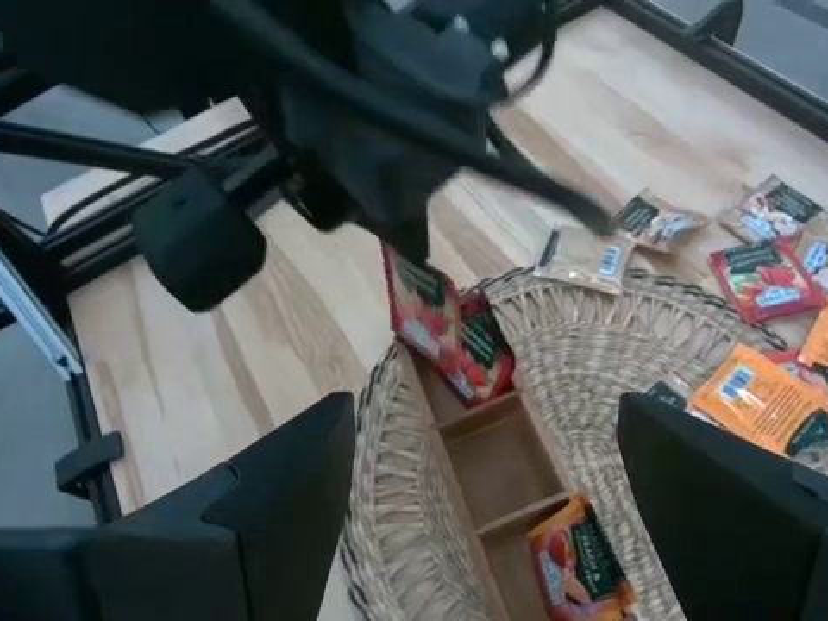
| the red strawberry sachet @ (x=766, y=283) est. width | 3 inches |
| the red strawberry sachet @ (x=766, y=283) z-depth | 18 inches |
